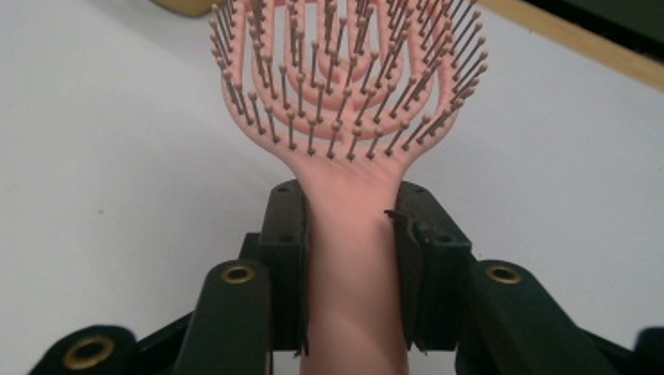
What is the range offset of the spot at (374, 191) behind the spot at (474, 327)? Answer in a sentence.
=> The extra depth of the spot at (374, 191) over the spot at (474, 327) is 2.1 centimeters.
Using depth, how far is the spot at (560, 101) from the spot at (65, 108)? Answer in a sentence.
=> The distance of the spot at (560, 101) from the spot at (65, 108) is about 31.9 centimeters.
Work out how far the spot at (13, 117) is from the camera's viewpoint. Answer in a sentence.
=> Measured from the camera, the spot at (13, 117) is 18.8 centimeters away.
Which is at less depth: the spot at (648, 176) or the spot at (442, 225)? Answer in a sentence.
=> Out of the spot at (648, 176) and the spot at (442, 225), closest to the camera is the spot at (442, 225).
